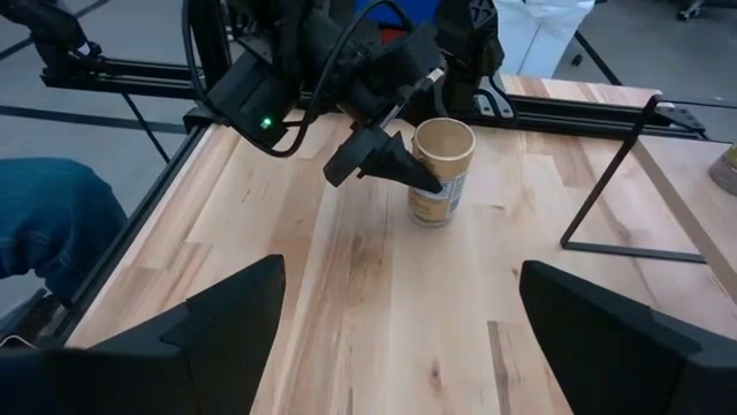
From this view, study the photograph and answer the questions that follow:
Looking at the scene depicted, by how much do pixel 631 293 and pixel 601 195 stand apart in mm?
151

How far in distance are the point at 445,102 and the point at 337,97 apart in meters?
0.281

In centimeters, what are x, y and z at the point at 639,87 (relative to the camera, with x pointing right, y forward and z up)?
(171.7, 235.4, 78.9)

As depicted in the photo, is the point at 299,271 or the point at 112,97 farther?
the point at 112,97

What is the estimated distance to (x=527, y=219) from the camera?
0.445 metres

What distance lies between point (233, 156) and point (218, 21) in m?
0.185

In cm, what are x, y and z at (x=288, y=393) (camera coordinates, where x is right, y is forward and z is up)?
(-6.5, 29.5, -14.5)

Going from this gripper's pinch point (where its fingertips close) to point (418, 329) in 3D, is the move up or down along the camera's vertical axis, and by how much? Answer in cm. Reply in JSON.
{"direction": "down", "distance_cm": 8.9}

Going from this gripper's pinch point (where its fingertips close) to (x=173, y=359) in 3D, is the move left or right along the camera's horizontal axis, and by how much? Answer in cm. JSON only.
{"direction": "left", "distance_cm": 4.0}

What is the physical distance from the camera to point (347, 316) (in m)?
0.345

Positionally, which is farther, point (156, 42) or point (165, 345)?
point (156, 42)

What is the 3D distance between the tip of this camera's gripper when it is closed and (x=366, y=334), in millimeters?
243

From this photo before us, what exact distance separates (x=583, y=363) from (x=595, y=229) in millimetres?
423

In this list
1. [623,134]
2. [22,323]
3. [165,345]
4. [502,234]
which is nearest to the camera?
[165,345]

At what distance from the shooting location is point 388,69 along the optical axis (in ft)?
1.026

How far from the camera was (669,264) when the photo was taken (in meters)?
0.411

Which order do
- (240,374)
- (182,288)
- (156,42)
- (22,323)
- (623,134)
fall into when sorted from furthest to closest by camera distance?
(156,42)
(623,134)
(182,288)
(22,323)
(240,374)

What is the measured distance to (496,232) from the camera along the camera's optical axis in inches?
16.83

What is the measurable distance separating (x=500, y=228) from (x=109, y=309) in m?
0.405

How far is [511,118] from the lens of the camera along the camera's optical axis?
56.5 cm

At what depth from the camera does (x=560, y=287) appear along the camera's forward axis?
88mm

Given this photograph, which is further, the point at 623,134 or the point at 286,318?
the point at 623,134

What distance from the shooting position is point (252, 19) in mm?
284

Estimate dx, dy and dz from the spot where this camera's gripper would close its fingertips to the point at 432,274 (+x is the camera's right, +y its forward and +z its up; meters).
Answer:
(0.053, 0.273, -0.047)

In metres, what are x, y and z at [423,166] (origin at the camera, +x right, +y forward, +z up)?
(0.050, 0.349, 0.041)

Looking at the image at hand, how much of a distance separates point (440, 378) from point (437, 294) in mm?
81

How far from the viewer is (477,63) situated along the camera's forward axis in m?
0.509
